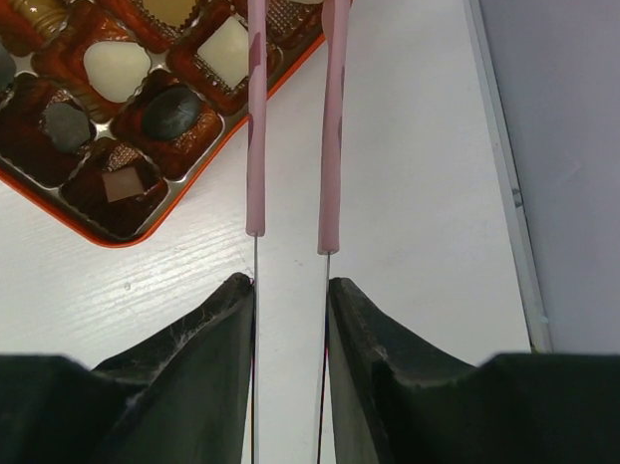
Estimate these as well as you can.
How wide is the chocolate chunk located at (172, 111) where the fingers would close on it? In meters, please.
0.023 m.
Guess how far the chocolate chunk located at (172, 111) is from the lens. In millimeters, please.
230 mm.
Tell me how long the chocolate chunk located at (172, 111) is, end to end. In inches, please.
1.3 in.
